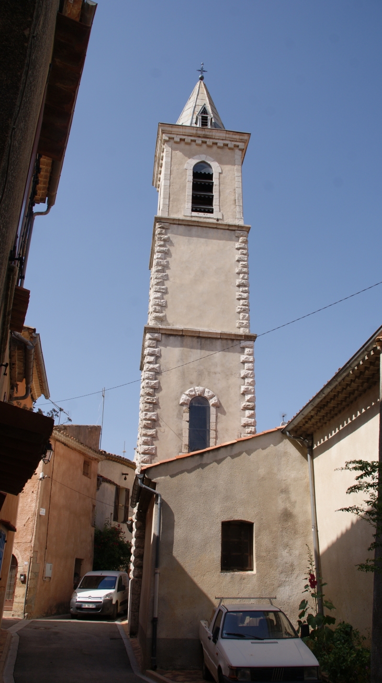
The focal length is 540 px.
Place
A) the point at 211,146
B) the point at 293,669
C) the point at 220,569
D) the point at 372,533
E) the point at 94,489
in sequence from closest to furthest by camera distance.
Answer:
the point at 293,669 → the point at 372,533 → the point at 220,569 → the point at 211,146 → the point at 94,489

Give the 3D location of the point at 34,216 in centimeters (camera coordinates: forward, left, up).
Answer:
(841, 243, 194)

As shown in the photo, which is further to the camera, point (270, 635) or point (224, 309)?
point (224, 309)

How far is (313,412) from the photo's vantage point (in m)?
11.0

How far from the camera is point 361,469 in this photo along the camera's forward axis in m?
7.17

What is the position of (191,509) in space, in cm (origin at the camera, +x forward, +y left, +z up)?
(1098, -1, -341)

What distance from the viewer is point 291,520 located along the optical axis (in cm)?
1141

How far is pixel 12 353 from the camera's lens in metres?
9.11

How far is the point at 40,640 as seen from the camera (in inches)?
522

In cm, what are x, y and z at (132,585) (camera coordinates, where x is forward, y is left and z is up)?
(1465, 158, -659)

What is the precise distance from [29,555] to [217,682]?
42.4 feet

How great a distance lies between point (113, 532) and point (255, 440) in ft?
55.5

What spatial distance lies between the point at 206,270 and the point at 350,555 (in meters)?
10.1

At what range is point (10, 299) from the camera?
608 centimetres

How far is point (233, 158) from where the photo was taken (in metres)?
19.6

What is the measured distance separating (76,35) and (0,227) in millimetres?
3699

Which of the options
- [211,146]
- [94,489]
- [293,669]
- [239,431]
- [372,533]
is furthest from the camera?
[94,489]

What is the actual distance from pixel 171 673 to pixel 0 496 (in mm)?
4544

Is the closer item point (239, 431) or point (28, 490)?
point (239, 431)

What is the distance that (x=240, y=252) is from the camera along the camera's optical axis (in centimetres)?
1767

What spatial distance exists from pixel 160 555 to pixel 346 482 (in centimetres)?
383

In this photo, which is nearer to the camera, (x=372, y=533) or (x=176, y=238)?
(x=372, y=533)

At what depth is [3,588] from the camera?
12594 mm
